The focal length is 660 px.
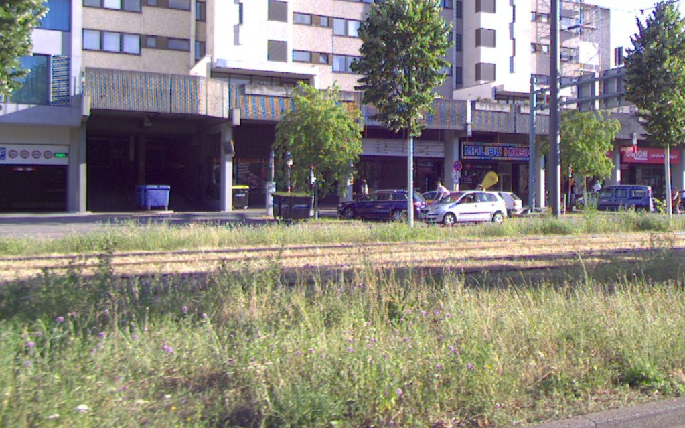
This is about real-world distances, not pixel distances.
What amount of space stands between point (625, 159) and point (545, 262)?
51239mm

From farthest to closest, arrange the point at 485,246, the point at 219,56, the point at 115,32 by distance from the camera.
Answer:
the point at 115,32, the point at 219,56, the point at 485,246

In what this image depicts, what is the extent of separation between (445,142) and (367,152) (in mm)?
5983

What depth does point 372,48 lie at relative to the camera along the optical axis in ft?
56.2

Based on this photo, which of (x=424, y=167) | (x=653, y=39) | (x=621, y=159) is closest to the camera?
(x=653, y=39)

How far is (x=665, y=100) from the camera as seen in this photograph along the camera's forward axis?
19853 millimetres

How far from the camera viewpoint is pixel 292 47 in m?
50.1

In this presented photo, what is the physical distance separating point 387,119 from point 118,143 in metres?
43.9

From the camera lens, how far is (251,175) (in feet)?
141

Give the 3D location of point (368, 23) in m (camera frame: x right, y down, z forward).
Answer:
(0.71, -4.85, 17.16)

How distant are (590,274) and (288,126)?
22.8 meters

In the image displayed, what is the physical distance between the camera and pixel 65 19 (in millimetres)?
33211

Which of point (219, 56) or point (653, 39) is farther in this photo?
point (219, 56)

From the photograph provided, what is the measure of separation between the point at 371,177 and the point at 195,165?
39.3ft

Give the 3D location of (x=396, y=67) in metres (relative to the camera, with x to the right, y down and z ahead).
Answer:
(1.38, -3.53, 16.36)

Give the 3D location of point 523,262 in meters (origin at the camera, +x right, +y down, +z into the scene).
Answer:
(2.84, 0.73, 10.20)

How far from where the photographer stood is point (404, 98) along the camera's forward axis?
16864 mm

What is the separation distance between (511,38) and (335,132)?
95.2 ft

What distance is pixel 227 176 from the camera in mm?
36715

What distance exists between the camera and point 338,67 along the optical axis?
51.3m

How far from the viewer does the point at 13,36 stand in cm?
1461

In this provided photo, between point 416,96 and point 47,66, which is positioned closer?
point 416,96
